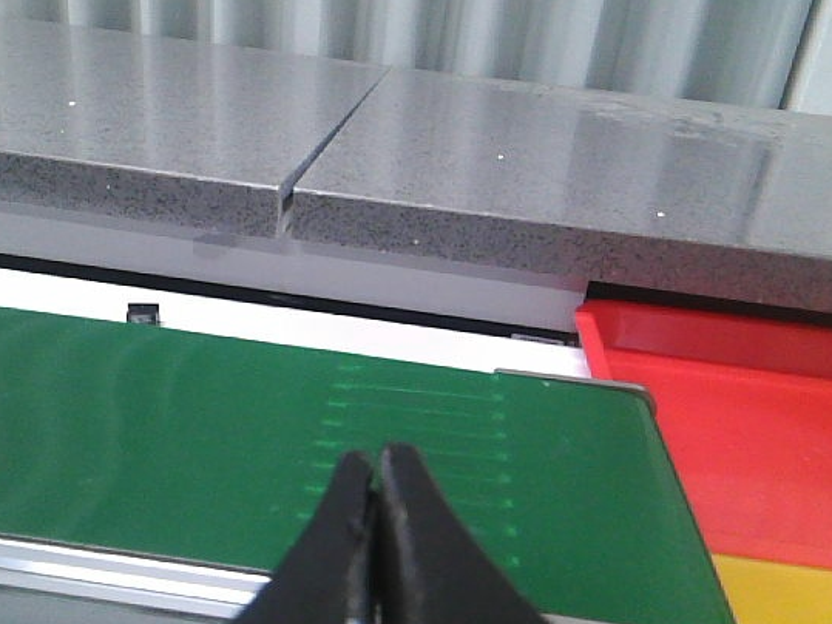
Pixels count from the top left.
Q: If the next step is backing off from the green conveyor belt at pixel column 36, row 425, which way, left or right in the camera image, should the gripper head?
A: right
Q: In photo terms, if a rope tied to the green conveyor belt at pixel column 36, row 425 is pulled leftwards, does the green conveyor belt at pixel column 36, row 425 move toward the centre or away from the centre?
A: away from the centre
